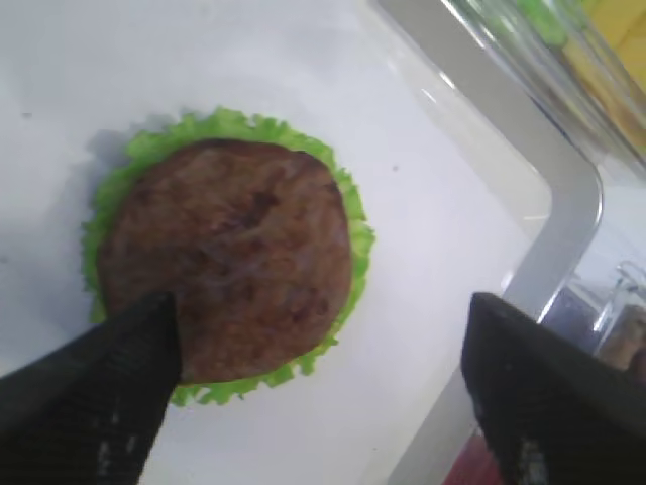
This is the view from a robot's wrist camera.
range point x=523, y=134 to the patty at x=227, y=267: 17.5 centimetres
range point x=191, y=310 to point x=461, y=461: 16.9 centimetres
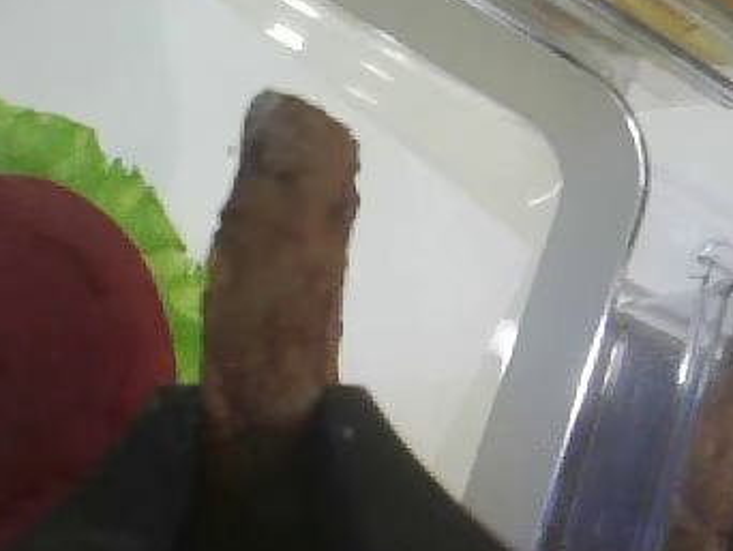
range point x=3, y=196 to point x=459, y=483: 15.2 centimetres
range point x=446, y=258 to the edge-on meat patty at x=271, y=350: 19.1 centimetres
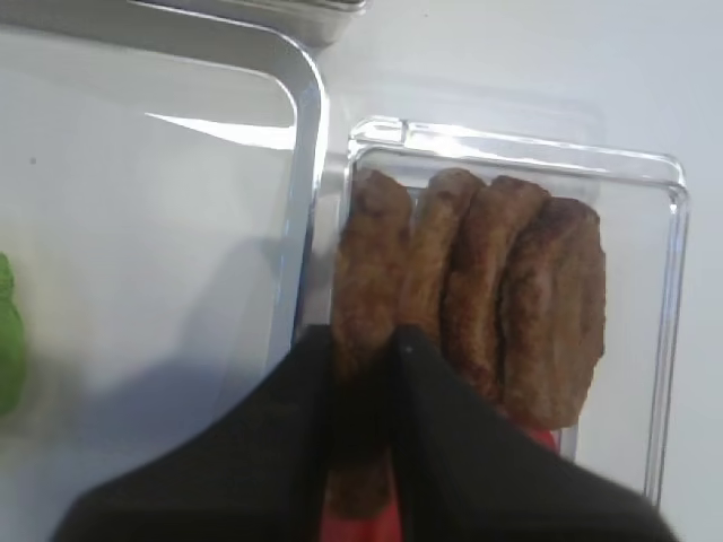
range point x=313, y=392 to point x=545, y=25: 22.6 centimetres
range point x=428, y=523 to point x=131, y=438: 19.2 centimetres
